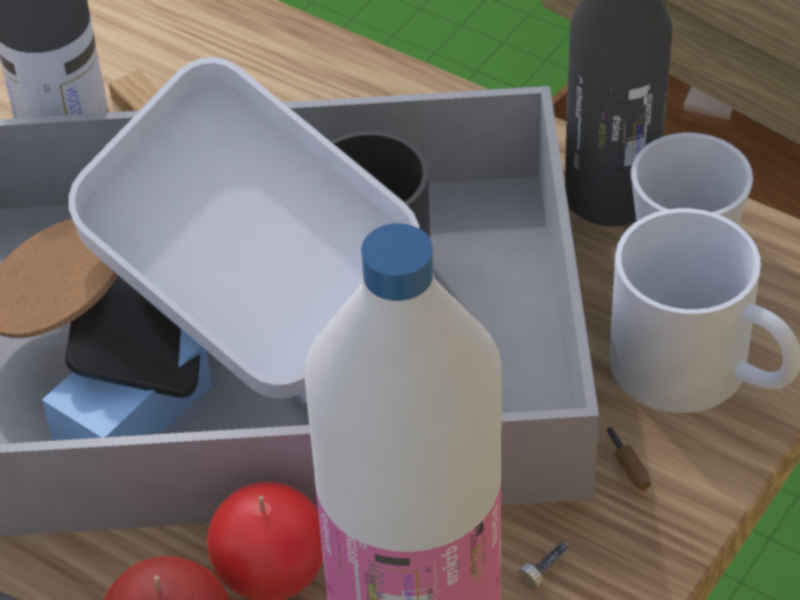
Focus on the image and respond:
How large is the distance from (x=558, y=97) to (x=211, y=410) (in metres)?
1.12

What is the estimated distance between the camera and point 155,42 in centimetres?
143.3

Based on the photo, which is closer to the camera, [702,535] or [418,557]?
[418,557]

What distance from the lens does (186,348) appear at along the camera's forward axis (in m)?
1.19

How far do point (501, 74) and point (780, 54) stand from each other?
21.75 inches

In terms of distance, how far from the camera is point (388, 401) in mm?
890

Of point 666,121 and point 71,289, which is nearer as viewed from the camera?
point 71,289

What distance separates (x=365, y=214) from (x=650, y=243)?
0.17m

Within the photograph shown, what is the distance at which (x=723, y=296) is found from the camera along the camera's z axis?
1.22 meters

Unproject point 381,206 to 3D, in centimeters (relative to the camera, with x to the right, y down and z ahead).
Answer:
(-1.0, -5.3, 117.8)

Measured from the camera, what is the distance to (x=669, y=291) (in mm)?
1238

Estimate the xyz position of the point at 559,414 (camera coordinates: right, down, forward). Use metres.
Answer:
(0.085, 0.061, 1.107)

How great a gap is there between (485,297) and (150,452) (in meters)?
0.25

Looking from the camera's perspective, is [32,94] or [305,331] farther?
[32,94]

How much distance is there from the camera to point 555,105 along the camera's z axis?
2.26m

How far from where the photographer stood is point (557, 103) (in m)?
2.26

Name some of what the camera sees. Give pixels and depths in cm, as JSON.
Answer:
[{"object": "mug", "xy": [690, 341], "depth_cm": 115.4}, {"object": "plug", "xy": [630, 462], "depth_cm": 116.5}]

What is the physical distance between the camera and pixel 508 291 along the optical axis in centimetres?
126.4
